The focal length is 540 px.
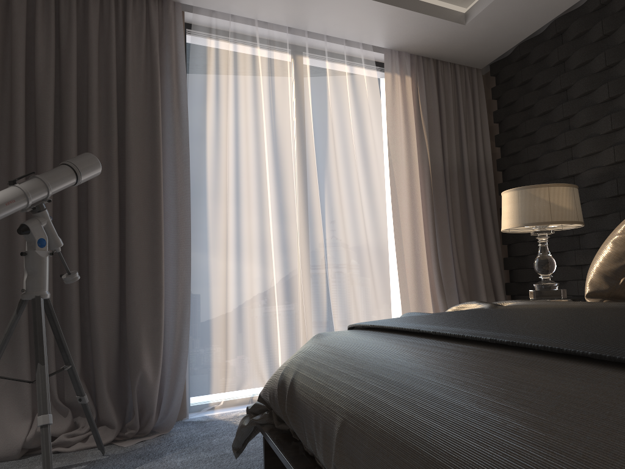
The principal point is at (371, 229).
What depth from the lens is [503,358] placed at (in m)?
0.99

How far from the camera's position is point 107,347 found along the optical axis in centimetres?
276

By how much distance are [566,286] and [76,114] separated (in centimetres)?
318

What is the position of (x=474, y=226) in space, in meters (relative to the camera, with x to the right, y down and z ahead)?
(0.80, -0.02, 4.17)

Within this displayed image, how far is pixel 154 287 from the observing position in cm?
291

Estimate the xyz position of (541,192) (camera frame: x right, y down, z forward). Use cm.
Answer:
(93, -20, 295)

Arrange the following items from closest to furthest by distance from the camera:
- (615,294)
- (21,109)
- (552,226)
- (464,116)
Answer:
(615,294) < (21,109) < (552,226) < (464,116)

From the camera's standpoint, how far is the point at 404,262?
3.95 meters

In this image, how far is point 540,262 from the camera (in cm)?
307

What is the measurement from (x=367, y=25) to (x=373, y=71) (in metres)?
0.40

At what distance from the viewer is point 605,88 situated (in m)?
3.29

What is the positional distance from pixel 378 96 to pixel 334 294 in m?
1.51

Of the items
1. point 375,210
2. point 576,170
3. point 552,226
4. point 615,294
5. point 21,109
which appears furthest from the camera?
point 375,210

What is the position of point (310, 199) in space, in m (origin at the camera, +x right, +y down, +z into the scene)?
(-0.41, -0.20, 3.61)

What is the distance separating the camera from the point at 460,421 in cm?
83

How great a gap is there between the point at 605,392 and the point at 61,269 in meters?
2.82

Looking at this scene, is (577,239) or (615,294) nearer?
(615,294)

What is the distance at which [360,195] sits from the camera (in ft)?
12.6

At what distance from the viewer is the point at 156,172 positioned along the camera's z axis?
3.02m

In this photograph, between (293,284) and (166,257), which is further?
(293,284)

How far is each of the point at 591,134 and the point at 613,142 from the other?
0.19m

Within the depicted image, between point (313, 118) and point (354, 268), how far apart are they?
1092 millimetres
